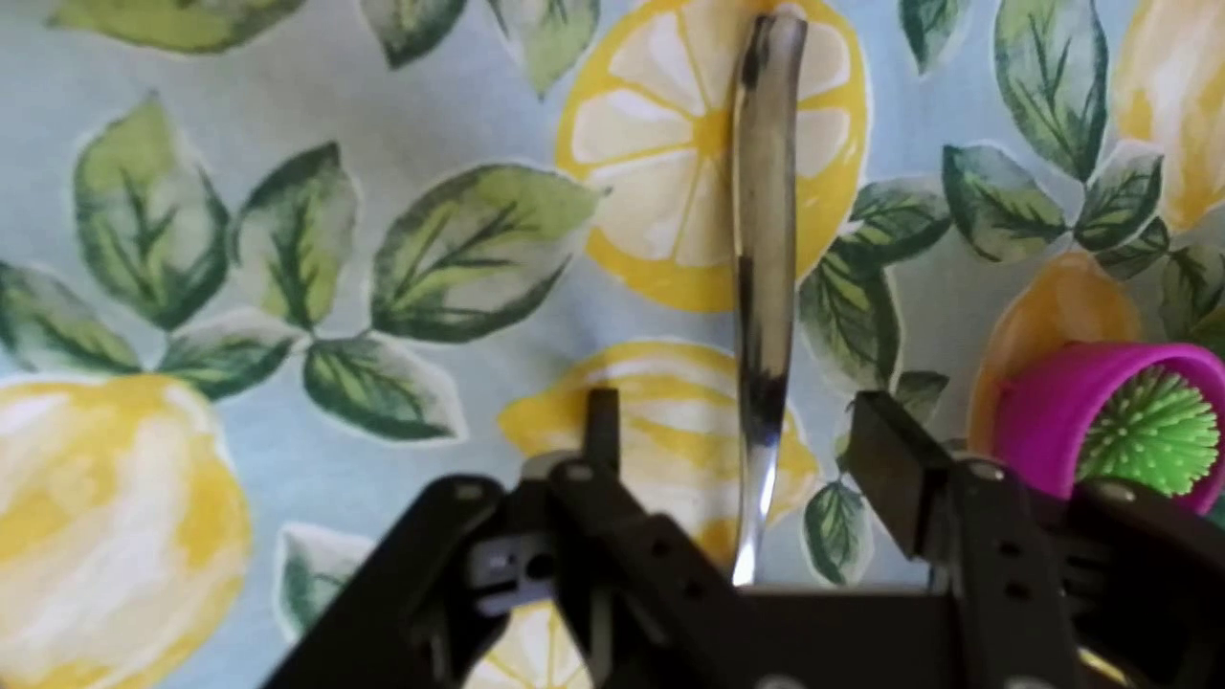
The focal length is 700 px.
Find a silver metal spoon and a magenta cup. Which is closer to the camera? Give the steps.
Silver metal spoon: pixel (763, 116), depth ≈ 15.9 cm
Magenta cup: pixel (1053, 400), depth ≈ 18.0 cm
Compare the depths: 15.9 < 18.0
Closer: silver metal spoon
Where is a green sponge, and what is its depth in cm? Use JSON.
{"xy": [1150, 441], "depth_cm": 18.0}
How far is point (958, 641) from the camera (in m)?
0.085
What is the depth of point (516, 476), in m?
0.167
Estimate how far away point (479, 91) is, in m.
0.145
